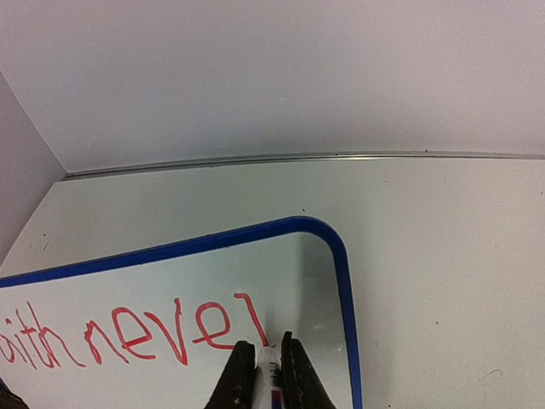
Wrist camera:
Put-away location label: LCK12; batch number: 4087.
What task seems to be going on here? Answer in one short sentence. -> A gripper is writing on a whiteboard with a marker.
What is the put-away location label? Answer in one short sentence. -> The put-away location label is LCK12.
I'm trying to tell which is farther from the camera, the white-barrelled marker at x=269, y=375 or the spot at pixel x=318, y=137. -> The spot at pixel x=318, y=137 is farther.
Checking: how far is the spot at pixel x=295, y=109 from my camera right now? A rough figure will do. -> Around 43 cm.
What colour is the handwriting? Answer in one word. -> Red
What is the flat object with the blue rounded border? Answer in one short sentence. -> It is a whiteboard.
